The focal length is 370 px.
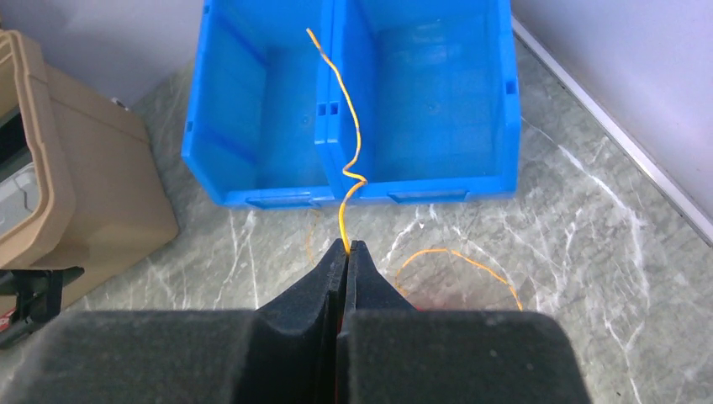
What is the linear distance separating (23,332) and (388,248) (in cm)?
33.2

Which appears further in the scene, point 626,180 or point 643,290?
point 626,180

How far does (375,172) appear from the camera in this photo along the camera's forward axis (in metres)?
0.40

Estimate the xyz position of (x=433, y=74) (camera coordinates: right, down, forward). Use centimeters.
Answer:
(8.0, -14.3, 41.4)

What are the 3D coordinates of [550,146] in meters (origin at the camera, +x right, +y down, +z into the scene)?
(0.187, -0.054, 0.363)

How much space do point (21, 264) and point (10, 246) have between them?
1.9 cm

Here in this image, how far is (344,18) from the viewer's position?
33.1cm

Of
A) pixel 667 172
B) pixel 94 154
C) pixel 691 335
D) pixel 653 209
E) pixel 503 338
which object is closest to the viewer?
pixel 503 338

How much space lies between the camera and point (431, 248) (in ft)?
1.23

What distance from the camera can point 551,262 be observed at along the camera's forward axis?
33.9cm

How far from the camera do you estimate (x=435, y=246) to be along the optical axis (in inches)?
14.69

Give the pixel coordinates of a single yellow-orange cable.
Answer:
(358,146)

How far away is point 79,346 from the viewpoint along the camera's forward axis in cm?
3.1

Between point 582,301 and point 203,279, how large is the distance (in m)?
0.41

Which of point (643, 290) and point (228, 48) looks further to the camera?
point (228, 48)

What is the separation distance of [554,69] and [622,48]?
73 mm

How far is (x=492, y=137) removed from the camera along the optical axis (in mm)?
377

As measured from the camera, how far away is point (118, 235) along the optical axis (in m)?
0.38
